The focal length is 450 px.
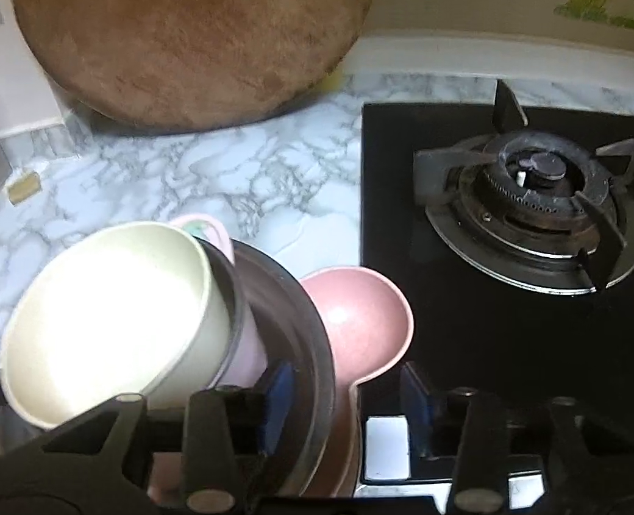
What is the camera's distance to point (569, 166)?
33.2 centimetres

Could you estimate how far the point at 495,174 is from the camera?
324 millimetres

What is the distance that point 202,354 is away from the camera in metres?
0.141

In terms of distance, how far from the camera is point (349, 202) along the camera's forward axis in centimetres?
38.5

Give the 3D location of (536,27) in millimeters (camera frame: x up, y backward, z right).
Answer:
(292, -469, 270)

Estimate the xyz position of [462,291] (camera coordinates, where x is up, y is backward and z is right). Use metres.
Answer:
(-0.023, -0.302, 0.100)

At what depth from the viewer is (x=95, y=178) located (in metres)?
0.458

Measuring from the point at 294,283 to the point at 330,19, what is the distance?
0.962ft

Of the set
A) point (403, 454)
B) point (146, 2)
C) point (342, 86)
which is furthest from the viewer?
point (342, 86)

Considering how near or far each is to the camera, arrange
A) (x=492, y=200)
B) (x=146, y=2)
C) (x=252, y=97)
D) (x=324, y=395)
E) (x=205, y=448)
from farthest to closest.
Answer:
(x=252, y=97)
(x=146, y=2)
(x=492, y=200)
(x=324, y=395)
(x=205, y=448)

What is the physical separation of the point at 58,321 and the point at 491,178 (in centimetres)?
29.9

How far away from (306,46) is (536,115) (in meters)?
0.263

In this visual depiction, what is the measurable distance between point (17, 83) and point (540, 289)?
57.9 centimetres

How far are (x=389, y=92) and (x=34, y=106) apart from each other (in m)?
0.433

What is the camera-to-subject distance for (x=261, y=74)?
43.7 cm

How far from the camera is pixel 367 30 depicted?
50.5cm

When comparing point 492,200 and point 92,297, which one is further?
point 492,200

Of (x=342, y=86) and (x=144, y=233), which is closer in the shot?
(x=144, y=233)

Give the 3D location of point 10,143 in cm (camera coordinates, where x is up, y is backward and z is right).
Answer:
(14.8, -47.9, -40.0)

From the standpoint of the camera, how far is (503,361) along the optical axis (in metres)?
0.260

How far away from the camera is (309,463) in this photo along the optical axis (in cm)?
15.0

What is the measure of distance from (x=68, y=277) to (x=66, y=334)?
2.9 cm

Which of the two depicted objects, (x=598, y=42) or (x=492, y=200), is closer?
(x=492, y=200)
